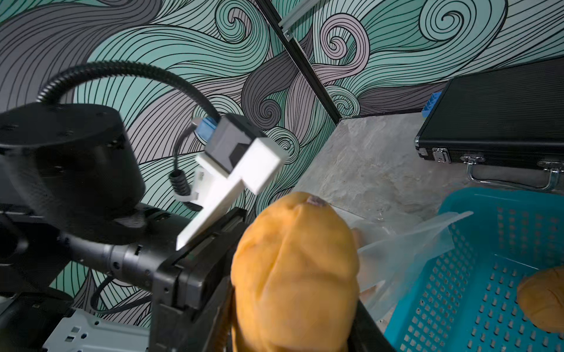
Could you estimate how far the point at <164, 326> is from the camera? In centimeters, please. About 7.3 centimeters.
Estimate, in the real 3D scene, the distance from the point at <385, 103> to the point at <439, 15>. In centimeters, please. About 25.8 centimeters.
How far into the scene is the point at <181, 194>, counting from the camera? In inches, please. About 5.8 inches.
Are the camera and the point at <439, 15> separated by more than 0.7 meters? No.
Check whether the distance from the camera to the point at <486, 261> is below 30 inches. Yes.
